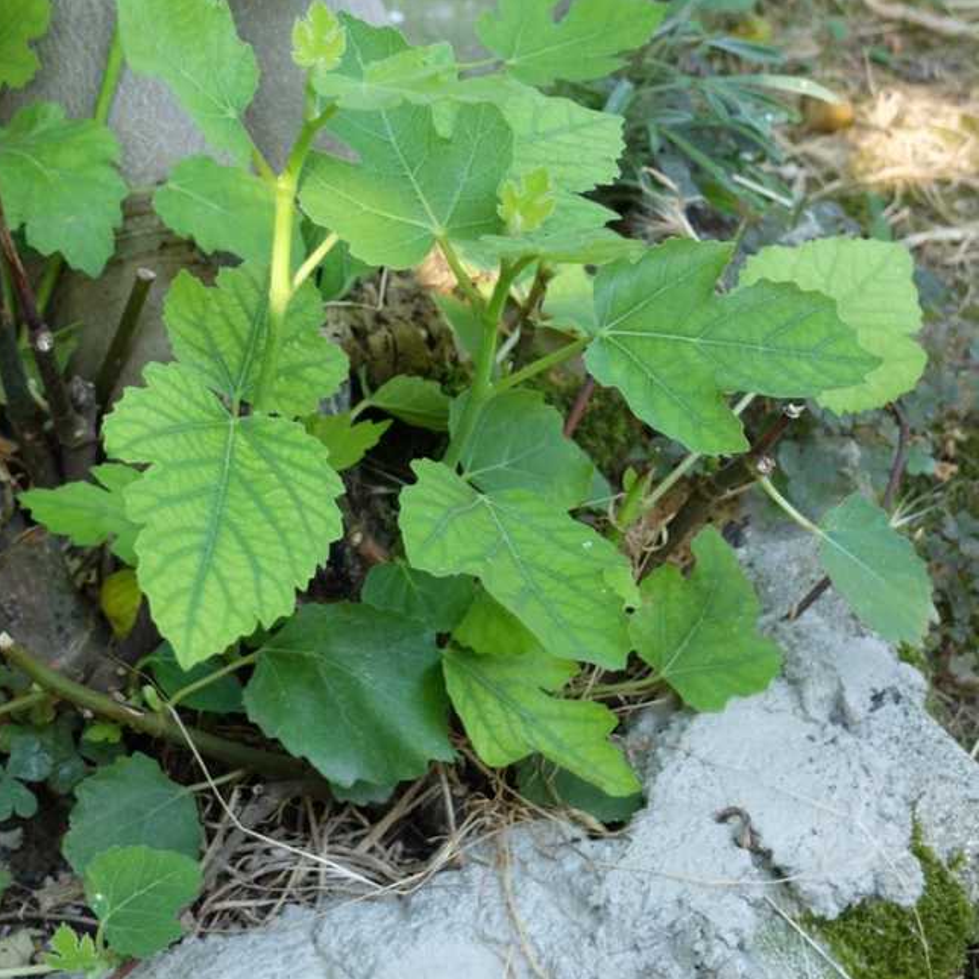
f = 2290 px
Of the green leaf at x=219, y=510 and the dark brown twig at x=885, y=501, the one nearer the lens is the green leaf.
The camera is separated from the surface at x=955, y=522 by 1365 millimetres.
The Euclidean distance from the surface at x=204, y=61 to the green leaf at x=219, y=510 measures 204 millimetres.
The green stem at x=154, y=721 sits 1126 millimetres from the camera.
